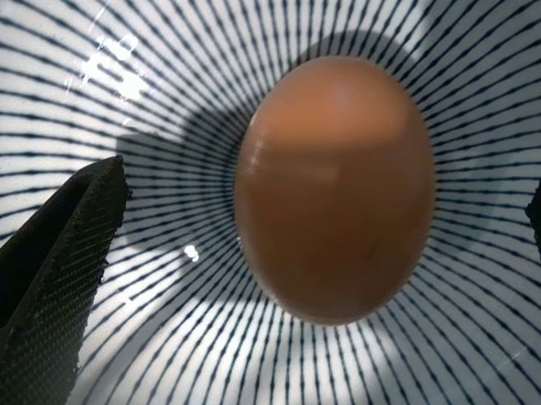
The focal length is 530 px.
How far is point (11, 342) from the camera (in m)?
0.072
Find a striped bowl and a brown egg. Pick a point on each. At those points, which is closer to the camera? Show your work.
Striped bowl: at (531, 17), depth ≈ 12.5 cm
Brown egg: at (337, 162), depth ≈ 10.1 cm
Compare the depths: 10.1 < 12.5
Closer to the camera: brown egg
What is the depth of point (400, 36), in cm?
13.4
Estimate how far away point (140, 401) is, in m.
0.154
